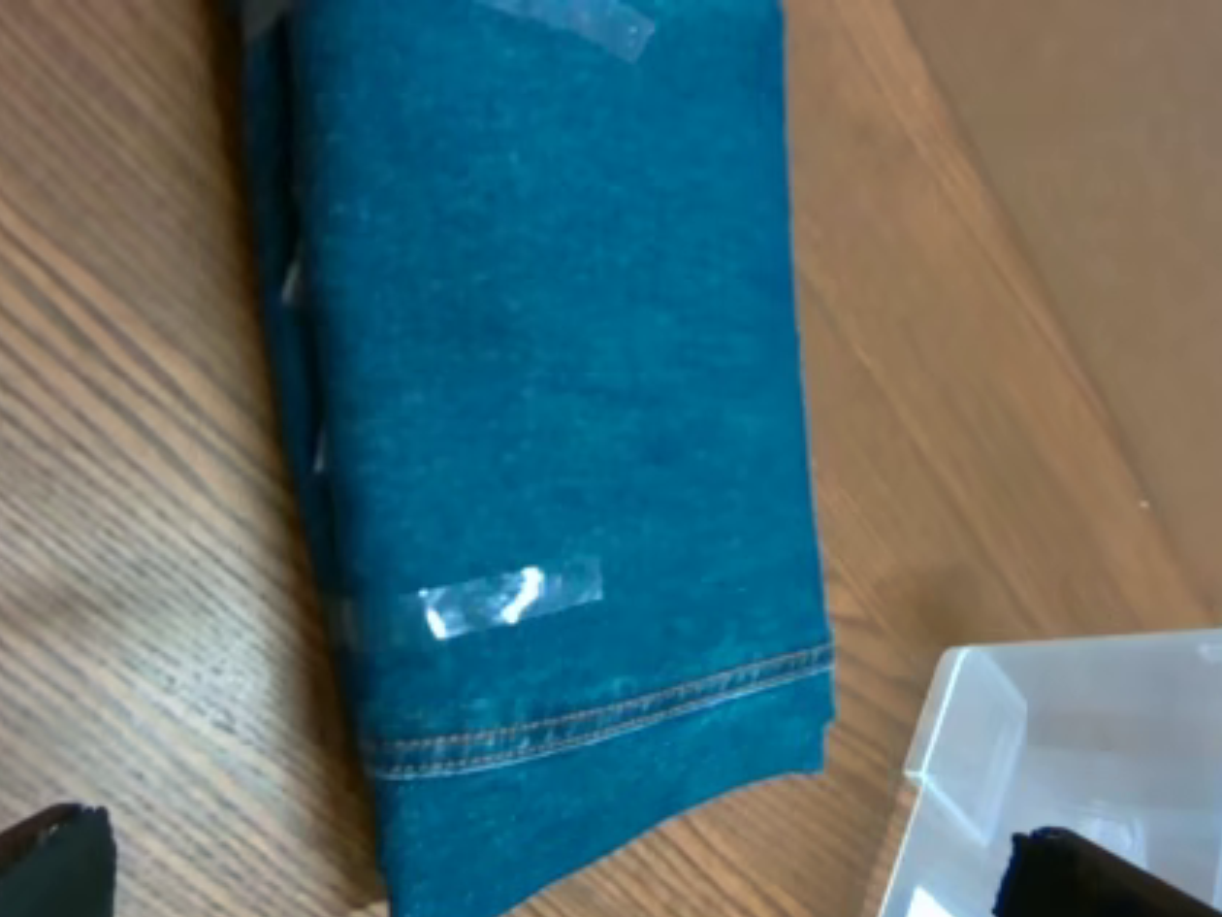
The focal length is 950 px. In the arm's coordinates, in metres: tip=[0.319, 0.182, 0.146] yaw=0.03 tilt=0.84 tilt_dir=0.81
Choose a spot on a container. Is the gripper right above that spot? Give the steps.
Container: at (1179, 743)
Spot straight below the gripper: (134, 718)
Offset right in the image ≈ 0.332 m
Offset up in the image ≈ -0.020 m
Image right, in the arm's axes = (cos(yaw), sin(yaw)) = (cos(0.03), sin(0.03)) = (1.000, 0.030)
Image up, in the arm's axes = (-sin(yaw), cos(yaw)) = (-0.030, 1.000)
Move = offset right · image right + offset up · image up = 0.332 · (1.000, 0.030) + (-0.020) · (-0.030, 1.000) = (0.333, -0.010) m
New position = tip + move = (0.319, 0.182) + (0.333, -0.010) = (0.652, 0.172) m
Distance to move = √(0.333² + (-0.010)²) = 0.333 m
Lined up (within 0.02 m)? 0.333 ≥ 0.02, so no
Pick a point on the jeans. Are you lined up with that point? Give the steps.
Jeans: at (519, 149)
Spot straight below the gripper: (134, 718)
Offset right in the image ≈ 0.067 m
Offset up in the image ≈ 0.137 m
Image right, in the arm's axes = (cos(yaw), sin(yaw)) = (cos(0.03), sin(0.03)) = (1.000, 0.030)
Image up, in the arm's axes = (-sin(yaw), cos(yaw)) = (-0.030, 1.000)
Move = offset right · image right + offset up · image up = 0.067 · (1.000, 0.030) + 0.137 · (-0.030, 1.000) = (0.063, 0.139) m
New position = tip + move = (0.319, 0.182) + (0.063, 0.139) = (0.382, 0.321) m
Distance to move = √(0.063² + 0.139²) = 0.153 m
Lined up (within 0.02 m)? 0.153 ≥ 0.02, so no
